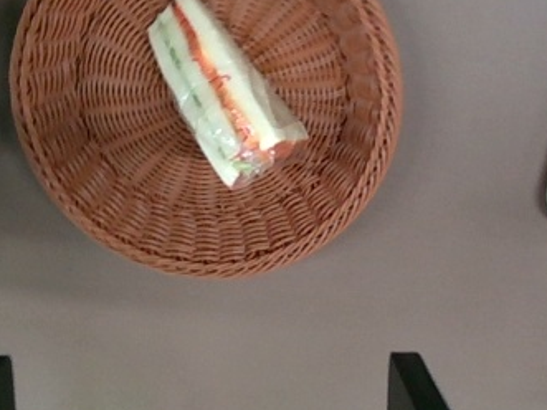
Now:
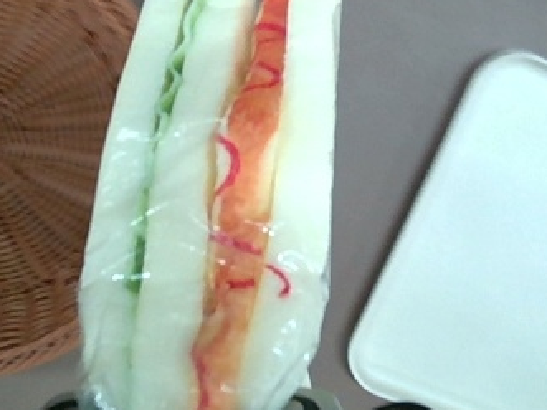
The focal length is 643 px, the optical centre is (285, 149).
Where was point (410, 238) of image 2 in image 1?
out of view
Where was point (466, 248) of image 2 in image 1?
out of view
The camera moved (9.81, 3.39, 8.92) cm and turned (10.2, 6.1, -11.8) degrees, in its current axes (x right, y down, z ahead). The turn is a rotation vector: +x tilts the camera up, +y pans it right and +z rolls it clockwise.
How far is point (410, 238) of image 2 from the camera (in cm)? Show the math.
Match in image 1: out of view, so can't triangulate
Estimated depth ≈ 45.7 cm
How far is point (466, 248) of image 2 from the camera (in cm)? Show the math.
Match in image 1: out of view, so can't triangulate
Estimated depth ≈ 46.0 cm
